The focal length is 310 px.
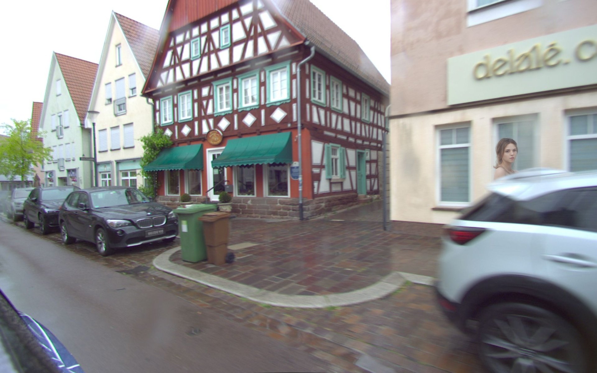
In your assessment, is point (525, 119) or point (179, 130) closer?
point (525, 119)

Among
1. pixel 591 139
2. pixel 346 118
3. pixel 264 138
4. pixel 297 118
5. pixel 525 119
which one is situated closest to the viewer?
pixel 591 139

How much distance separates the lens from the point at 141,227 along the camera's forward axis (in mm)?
6988

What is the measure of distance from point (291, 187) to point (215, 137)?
14.4 ft

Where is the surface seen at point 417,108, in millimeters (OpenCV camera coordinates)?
(2877, -1734, 7215)

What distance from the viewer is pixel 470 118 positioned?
673 cm

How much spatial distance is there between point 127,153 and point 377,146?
590 inches

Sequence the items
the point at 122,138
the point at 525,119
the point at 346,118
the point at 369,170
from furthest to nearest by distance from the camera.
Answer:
the point at 122,138, the point at 369,170, the point at 346,118, the point at 525,119

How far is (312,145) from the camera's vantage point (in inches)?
441

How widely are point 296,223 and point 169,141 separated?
316 inches

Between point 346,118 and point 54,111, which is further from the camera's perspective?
point 54,111

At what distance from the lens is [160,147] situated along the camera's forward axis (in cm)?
1576

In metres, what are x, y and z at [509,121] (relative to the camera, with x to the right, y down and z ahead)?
(4.41, -1.28, 6.34)

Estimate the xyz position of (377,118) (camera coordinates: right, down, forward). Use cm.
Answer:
(453, -356, 1691)

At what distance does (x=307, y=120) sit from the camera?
431 inches

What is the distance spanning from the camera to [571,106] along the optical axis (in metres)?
5.70

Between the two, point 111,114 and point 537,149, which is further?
point 111,114

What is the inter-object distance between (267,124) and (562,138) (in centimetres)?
847

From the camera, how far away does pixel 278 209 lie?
37.4 ft

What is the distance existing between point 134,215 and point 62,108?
26.5 meters

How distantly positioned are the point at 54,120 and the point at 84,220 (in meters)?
26.8

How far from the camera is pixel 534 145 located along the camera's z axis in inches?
241

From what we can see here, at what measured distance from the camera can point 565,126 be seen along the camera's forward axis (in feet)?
18.4
